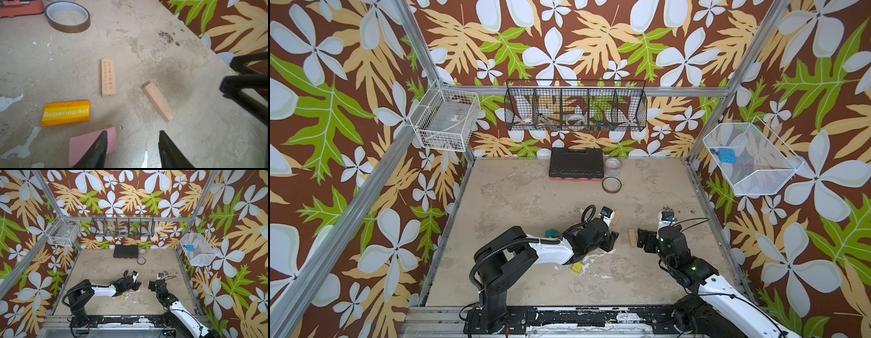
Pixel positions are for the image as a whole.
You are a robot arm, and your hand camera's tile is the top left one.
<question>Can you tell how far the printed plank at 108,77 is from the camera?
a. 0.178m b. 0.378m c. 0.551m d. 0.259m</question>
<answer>a. 0.178m</answer>
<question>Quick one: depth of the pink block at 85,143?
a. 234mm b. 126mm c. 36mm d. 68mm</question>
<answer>b. 126mm</answer>
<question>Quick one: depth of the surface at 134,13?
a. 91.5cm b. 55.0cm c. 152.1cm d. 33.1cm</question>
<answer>d. 33.1cm</answer>
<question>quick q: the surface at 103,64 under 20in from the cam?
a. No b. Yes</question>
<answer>b. Yes</answer>
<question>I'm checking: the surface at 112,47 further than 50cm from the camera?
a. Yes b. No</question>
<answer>b. No</answer>
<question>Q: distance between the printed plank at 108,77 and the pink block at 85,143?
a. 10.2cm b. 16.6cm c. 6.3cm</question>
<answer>a. 10.2cm</answer>
